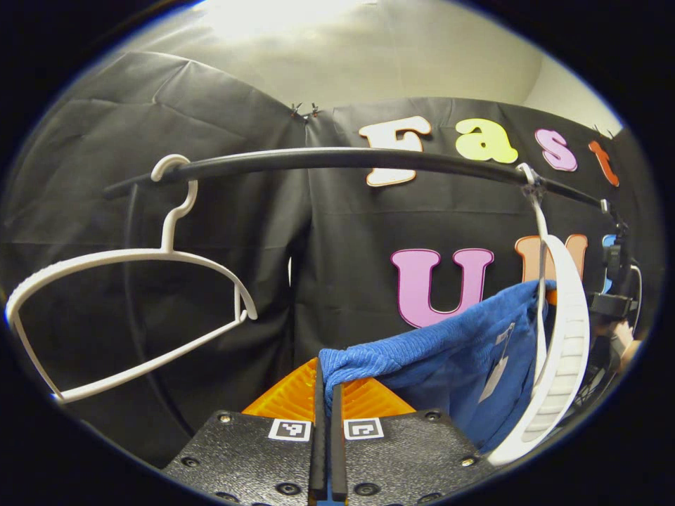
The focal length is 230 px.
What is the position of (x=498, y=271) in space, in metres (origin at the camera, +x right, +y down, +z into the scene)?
(0.466, 0.059, 0.529)

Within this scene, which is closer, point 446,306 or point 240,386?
point 240,386

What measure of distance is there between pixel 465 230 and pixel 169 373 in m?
0.861

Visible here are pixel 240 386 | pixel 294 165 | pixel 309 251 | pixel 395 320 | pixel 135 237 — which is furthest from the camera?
pixel 309 251

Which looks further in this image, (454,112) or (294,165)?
(454,112)

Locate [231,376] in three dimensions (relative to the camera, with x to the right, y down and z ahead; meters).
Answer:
(-0.269, 0.361, 0.450)

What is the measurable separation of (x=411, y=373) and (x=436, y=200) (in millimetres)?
617

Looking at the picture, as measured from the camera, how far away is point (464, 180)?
588 mm

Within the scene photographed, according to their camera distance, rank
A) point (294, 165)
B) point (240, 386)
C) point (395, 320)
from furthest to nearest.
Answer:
point (395, 320)
point (240, 386)
point (294, 165)

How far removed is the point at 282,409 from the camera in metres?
0.072

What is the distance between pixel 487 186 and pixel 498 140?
8.87 inches

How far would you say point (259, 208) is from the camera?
0.602 m

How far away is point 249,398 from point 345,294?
0.479m

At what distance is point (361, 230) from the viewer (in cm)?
70.8

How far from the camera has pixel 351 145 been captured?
75.2 cm

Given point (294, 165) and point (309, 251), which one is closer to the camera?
point (294, 165)

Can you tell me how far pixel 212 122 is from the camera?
1.450 ft

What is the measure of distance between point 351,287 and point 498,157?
27.91 inches

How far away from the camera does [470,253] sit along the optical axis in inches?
22.27

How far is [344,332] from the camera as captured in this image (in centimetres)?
69.6

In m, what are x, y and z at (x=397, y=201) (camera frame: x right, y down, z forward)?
(0.189, -0.184, 0.671)

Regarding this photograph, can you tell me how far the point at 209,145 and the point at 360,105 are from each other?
0.666 meters

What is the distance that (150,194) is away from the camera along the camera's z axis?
0.314 metres
